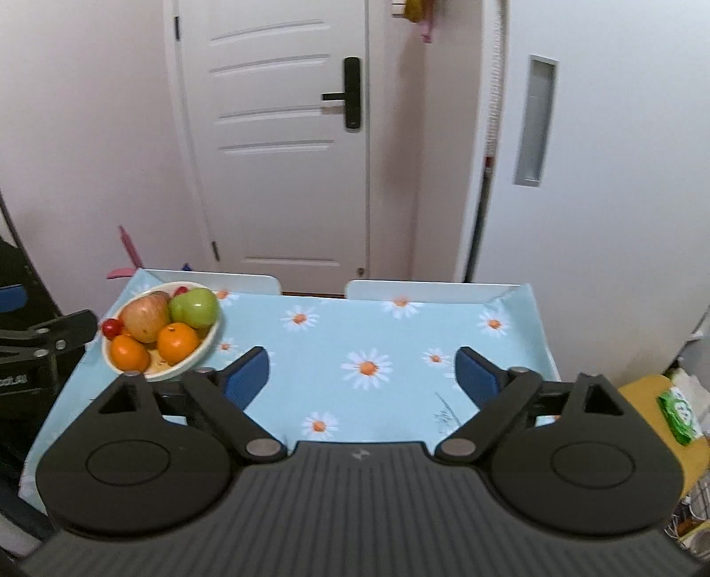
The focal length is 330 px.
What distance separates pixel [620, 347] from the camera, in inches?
26.0 inches.
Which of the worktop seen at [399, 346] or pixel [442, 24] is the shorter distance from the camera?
The worktop seen at [399, 346].
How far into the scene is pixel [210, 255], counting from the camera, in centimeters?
158.1 centimeters.
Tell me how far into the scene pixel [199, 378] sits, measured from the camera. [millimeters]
84 millimeters.
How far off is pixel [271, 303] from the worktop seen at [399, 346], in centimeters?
20.9 centimeters.
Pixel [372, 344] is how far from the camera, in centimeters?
44.2 centimeters.
